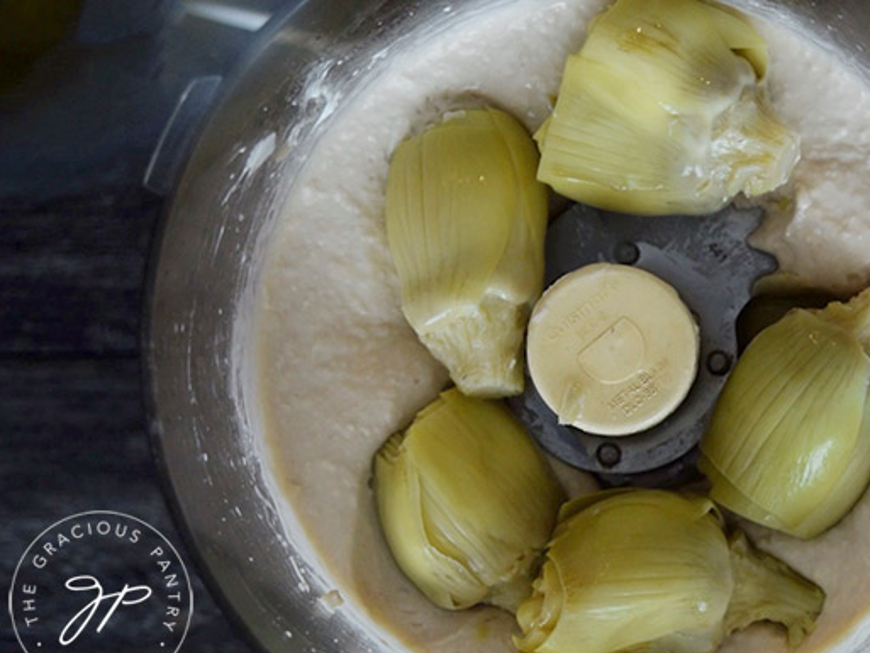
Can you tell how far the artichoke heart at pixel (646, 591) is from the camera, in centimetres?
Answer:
I'd estimate 43.1 cm.
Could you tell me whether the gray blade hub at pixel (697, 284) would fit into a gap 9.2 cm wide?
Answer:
Yes.
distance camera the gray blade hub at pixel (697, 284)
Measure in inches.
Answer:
The camera is 18.2 in from the gray blade hub at pixel (697, 284).
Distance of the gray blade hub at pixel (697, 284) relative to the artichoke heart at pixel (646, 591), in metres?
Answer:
Looks like 0.074 m.
